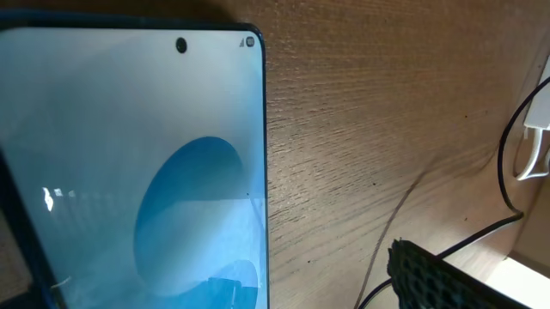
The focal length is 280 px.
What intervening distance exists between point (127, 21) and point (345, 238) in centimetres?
15.8

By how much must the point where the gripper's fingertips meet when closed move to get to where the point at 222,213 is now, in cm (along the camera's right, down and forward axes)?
(-1.8, -1.3, 0.2)

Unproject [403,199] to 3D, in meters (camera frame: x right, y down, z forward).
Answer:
(0.095, 0.033, 0.208)

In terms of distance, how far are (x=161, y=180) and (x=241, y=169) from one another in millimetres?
28

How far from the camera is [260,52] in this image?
88mm

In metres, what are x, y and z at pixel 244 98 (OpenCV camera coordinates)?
(-0.010, -0.018, 0.089)

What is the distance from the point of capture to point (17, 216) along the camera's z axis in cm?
6.2

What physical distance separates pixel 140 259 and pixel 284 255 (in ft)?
0.257

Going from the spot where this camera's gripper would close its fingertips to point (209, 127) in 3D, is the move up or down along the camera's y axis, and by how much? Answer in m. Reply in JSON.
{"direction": "up", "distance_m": 0.042}

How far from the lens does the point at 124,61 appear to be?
0.067 m

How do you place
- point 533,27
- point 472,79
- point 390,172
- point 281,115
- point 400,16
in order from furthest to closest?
point 533,27, point 472,79, point 390,172, point 400,16, point 281,115

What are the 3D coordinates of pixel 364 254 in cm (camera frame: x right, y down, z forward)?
(6.3, 7.1, 19.8)

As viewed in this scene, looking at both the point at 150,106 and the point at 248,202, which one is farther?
the point at 248,202

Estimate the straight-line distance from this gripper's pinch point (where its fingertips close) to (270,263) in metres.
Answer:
0.047

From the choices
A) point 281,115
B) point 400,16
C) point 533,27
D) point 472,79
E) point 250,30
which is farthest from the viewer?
point 533,27

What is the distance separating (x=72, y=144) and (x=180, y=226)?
0.126 feet

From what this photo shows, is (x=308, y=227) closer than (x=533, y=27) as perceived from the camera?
Yes

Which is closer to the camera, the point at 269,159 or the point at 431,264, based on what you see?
the point at 431,264

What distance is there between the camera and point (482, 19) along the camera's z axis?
193 mm

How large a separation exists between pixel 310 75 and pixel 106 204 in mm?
86

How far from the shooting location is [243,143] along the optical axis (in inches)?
3.70

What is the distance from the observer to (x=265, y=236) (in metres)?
0.116

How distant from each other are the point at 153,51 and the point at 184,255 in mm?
64

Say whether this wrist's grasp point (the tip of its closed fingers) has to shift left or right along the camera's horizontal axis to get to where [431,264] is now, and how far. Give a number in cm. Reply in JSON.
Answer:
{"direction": "right", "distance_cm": 4.4}

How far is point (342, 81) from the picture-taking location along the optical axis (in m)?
0.128

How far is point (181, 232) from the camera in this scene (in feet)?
0.291

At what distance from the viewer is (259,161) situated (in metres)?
0.101
